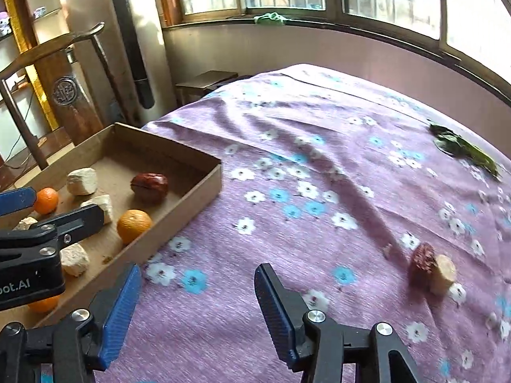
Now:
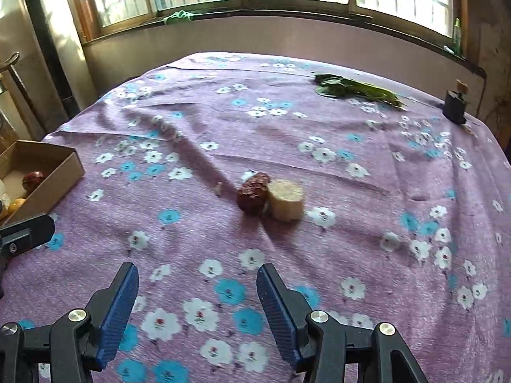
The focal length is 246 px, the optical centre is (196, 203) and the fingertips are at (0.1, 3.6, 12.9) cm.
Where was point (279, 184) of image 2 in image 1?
[442, 260]
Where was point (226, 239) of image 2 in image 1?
[397, 310]
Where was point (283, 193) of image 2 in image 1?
[446, 271]
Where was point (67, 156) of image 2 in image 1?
[210, 166]
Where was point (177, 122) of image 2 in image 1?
[327, 152]
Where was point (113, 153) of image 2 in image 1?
[253, 170]
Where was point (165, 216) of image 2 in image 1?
[339, 274]
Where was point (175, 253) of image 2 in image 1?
[358, 322]
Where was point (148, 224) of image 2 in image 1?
[326, 282]
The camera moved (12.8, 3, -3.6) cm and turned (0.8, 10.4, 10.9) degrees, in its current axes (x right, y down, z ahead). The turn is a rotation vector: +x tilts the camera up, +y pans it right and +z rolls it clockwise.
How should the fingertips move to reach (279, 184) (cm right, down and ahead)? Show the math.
Match in image 1: (442, 260)
Lens distortion: too large to triangulate
Estimated depth ≈ 20.3 cm
Right of the camera ≈ 7.2 cm
Down from the camera ≈ -1.6 cm
Offset = (right, down, depth) - fingertips = (7.2, -1.6, 20.3) - (0.1, 3.6, 12.9) = (7.1, -5.2, 7.4) cm
If I closed now, would that point be between the fingertips? no
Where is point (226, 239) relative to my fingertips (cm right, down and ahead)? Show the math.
Match in image 1: (397, 310)
Lens distortion: too large to triangulate
Estimated depth ≈ 20.0 cm
Right of the camera = (x - centre x) * depth / focal length = (226 - 196) * 20.0 / 246 = 2.4 cm
Down from the camera = (y - centre y) * depth / focal length = (239 - 203) * 20.0 / 246 = 2.9 cm
Offset = (right, down, depth) - fingertips = (2.4, 2.9, 20.0) - (0.1, 3.6, 12.9) = (2.3, -0.7, 7.1) cm
If I closed now, would that point be between the fingertips? no
